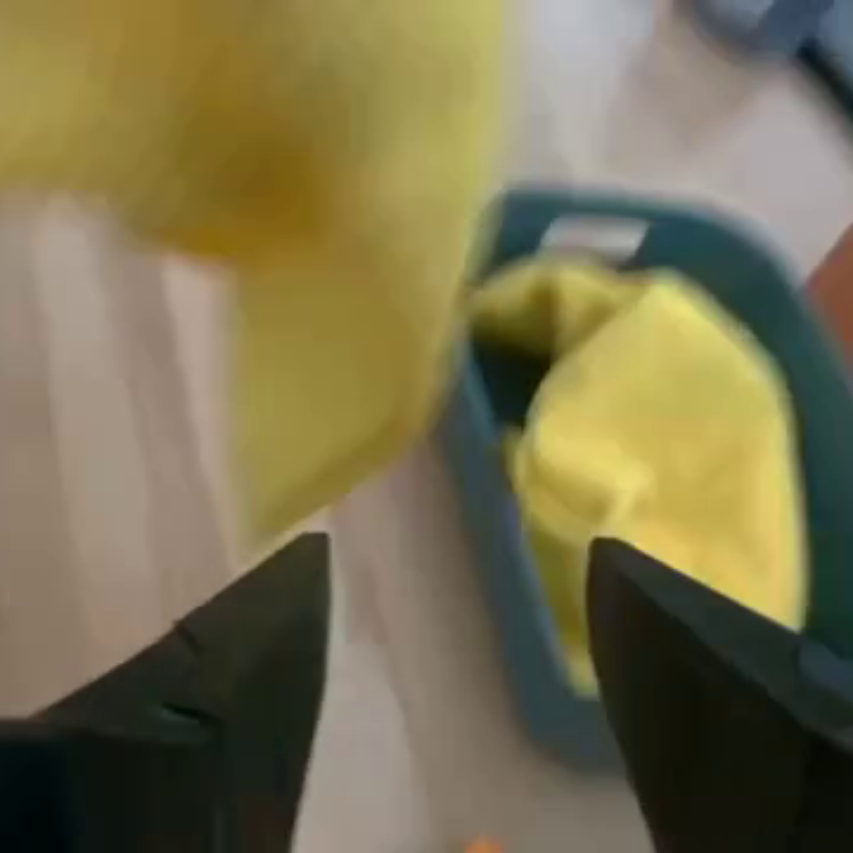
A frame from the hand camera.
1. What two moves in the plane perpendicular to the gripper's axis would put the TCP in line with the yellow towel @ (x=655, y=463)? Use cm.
7.2 cm right and 4.0 cm down
